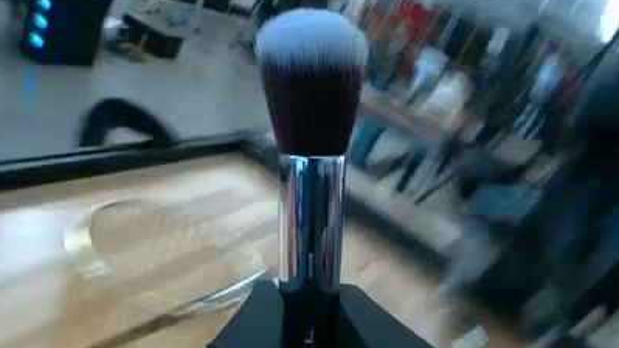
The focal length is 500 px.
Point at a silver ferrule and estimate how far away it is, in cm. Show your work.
Position in the image: (312, 174)
Edges: (279, 267), (340, 269)
Size in pixels = √((340 − 279)² + (269 − 267)²) = 61 px
Physical size ≈ 1.2 cm
Distance from the camera = focal length × physical size ÷ size in pixels = 500 × 1.2 ÷ 61 = 9.8 cm
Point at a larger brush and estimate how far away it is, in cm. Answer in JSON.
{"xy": [312, 48], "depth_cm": 8.2}
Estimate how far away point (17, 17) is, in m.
3.416
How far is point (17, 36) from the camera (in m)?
3.213
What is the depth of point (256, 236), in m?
0.493
